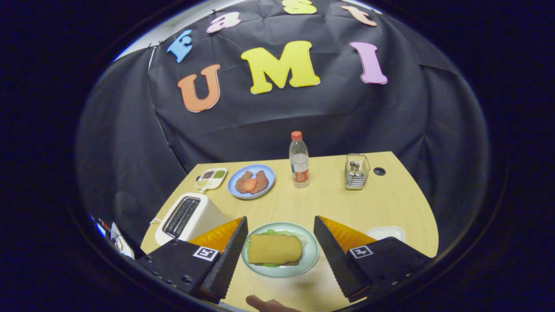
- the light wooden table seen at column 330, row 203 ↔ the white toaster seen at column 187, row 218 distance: 16.5 in
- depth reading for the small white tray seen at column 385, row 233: 9.6 in
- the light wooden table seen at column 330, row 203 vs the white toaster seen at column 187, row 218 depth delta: 6.5 in
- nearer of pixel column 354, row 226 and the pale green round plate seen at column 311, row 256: The pale green round plate seen at column 311, row 256
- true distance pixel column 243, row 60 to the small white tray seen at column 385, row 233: 39.6 in
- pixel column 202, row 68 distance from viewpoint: 21.5 in
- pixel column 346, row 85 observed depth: 21.7 in
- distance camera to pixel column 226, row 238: 3.5 in
